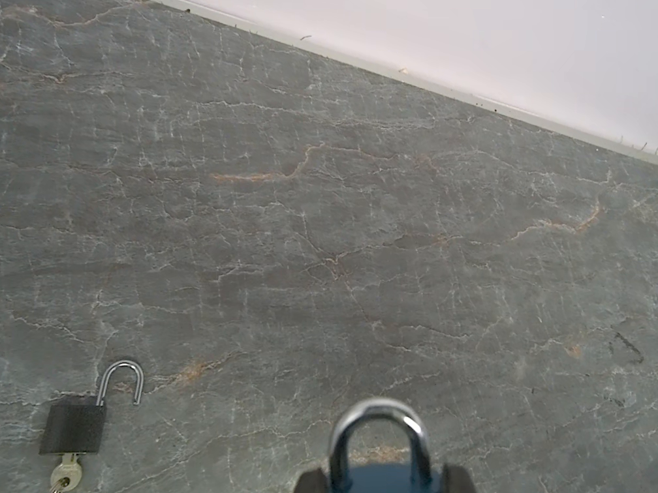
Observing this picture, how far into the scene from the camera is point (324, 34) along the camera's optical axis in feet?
1.766

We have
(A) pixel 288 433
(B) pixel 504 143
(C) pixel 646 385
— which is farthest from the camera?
(B) pixel 504 143

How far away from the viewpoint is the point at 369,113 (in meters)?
0.513

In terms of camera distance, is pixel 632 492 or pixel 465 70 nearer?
pixel 632 492

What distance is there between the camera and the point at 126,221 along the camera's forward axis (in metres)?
0.384

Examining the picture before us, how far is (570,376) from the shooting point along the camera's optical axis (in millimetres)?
432

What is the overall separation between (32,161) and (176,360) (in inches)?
7.73

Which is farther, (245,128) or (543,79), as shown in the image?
(543,79)

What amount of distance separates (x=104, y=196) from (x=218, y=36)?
8.62 inches

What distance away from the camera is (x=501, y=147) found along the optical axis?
1.808 feet

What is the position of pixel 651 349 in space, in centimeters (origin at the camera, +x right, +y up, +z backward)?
(37.7, -11.2, -47.6)

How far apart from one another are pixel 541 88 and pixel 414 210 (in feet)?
0.944

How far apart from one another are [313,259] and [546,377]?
25.9cm

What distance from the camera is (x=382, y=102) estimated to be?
52.5 cm

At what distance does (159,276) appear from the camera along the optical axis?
1.221 feet

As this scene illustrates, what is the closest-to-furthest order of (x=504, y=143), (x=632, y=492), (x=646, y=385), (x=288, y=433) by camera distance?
(x=288, y=433)
(x=632, y=492)
(x=646, y=385)
(x=504, y=143)

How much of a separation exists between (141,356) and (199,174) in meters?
0.160

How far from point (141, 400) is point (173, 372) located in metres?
0.027

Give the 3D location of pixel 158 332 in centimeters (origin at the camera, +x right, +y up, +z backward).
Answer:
(-12.8, -6.2, -35.3)

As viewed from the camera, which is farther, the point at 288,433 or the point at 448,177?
the point at 448,177

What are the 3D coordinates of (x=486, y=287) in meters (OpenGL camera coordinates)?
(0.169, -0.040, -0.452)

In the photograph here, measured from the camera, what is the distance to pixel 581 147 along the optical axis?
60.0 cm

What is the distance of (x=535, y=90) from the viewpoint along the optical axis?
58.7 centimetres
